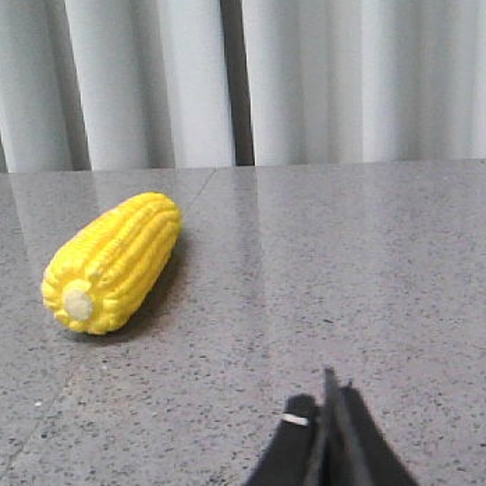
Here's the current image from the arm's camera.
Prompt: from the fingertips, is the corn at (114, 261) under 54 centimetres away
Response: Yes.

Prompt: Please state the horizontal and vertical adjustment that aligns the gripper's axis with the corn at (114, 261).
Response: Left: 11.0 centimetres, then down: 5.8 centimetres.

